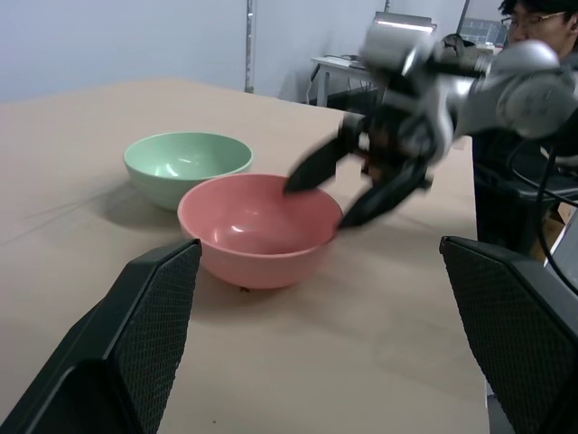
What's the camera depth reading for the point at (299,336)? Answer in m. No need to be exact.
around 0.25 m
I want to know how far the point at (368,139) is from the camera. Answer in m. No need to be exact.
around 0.28 m
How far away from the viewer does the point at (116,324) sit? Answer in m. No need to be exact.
around 0.06 m
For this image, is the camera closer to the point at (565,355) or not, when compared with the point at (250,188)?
yes
